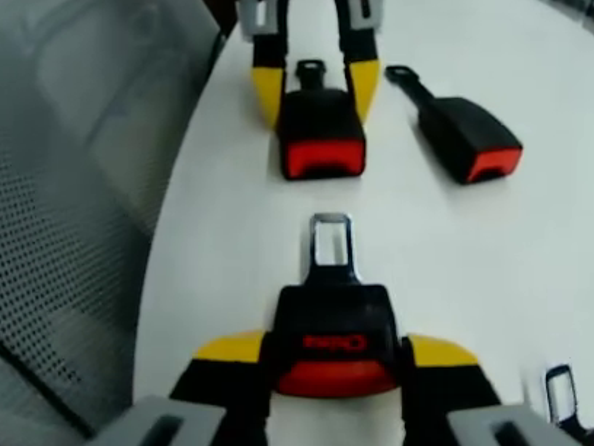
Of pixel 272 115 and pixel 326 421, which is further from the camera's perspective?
pixel 272 115

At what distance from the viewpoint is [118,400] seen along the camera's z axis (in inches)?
4.88

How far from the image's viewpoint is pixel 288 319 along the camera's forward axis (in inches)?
4.65

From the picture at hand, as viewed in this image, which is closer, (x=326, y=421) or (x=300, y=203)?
(x=326, y=421)

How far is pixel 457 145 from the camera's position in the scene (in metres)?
0.16

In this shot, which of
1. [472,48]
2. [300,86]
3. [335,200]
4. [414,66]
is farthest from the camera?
[472,48]

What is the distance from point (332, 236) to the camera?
159 mm

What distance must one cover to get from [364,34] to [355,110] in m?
0.05

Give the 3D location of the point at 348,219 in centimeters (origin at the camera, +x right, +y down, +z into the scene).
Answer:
(2.6, -0.2, 15.3)

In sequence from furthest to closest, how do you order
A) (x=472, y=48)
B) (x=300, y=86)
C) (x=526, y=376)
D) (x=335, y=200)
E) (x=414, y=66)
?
(x=472, y=48) > (x=414, y=66) > (x=300, y=86) > (x=335, y=200) > (x=526, y=376)

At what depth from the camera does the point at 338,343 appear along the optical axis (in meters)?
0.11

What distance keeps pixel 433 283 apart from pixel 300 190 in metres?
0.09

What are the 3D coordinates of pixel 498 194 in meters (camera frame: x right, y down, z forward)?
(0.132, -0.017, 0.171)

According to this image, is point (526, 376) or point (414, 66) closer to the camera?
point (526, 376)

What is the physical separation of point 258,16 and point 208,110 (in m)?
0.09

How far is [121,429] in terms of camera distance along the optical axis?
49mm

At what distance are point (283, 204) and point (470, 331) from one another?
12.2cm

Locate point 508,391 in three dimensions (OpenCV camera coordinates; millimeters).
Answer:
(98, 84, 105)

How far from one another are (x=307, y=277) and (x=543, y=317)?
0.13 metres

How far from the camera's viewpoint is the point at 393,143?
20.1 cm

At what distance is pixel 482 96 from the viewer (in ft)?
0.78

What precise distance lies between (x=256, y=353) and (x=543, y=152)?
261 mm

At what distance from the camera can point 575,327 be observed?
11.4 centimetres
